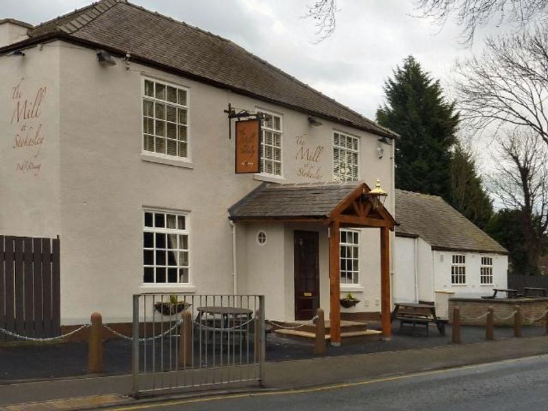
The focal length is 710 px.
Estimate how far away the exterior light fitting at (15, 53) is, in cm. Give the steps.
Edge pixels: (7, 54), (25, 55)
True size: about 37.0 cm
Size in the image = sqrt((25 - 7)^2 + (55 - 54)^2) = 18 px
Distance = focal length * true size / size in the image = 710 * 37.0 / 18 = 1459.4 cm
